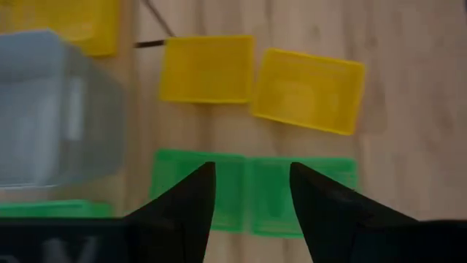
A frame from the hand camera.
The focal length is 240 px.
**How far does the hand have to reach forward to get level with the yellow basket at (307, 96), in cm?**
31.1

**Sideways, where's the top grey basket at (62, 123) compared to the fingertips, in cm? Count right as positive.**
-16.3

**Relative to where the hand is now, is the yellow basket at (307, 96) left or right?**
right

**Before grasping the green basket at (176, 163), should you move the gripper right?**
No

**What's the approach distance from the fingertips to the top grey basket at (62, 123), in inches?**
4.0

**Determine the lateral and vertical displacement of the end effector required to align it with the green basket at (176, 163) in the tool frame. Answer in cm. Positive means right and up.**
(-11.0, -12.6)

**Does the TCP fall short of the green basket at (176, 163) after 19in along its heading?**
No

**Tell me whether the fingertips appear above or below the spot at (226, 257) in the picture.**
Above

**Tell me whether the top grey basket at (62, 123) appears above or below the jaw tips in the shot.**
Above

